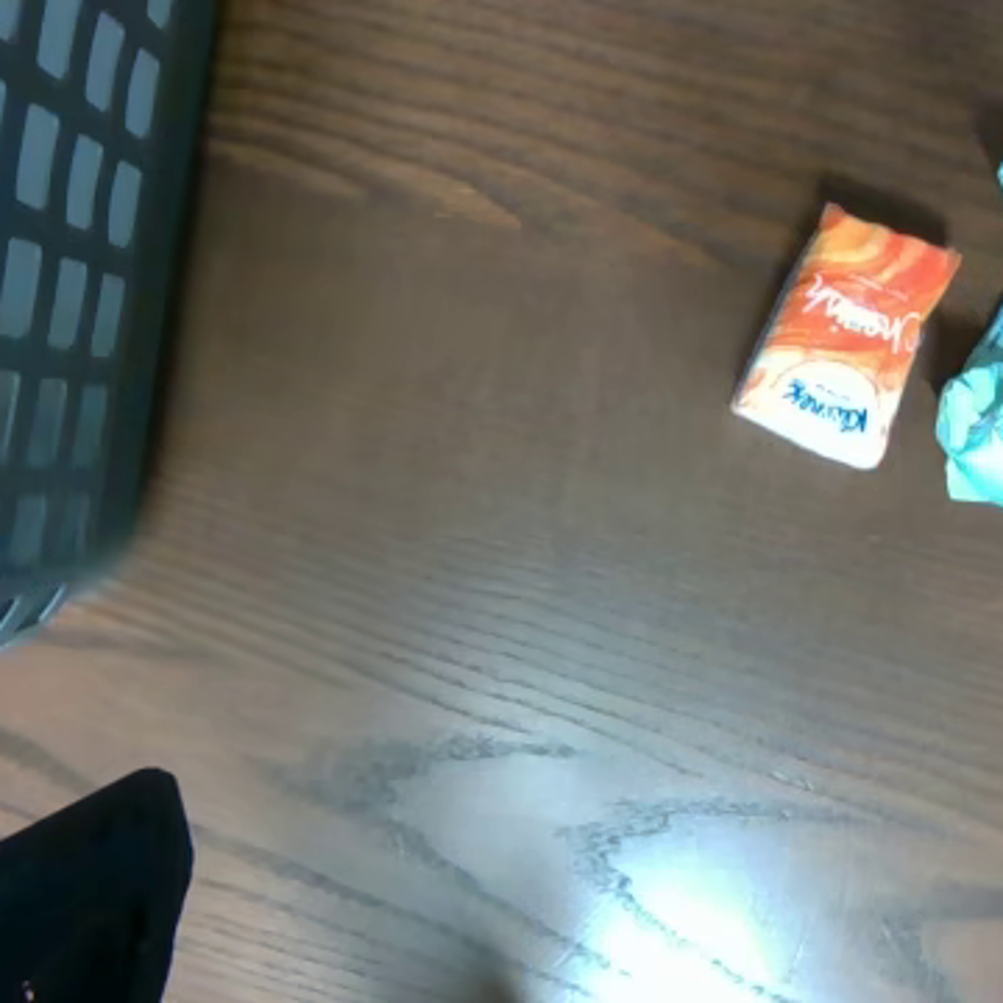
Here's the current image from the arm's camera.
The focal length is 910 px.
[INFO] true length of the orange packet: 7.4 cm
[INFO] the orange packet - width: 4.6 cm
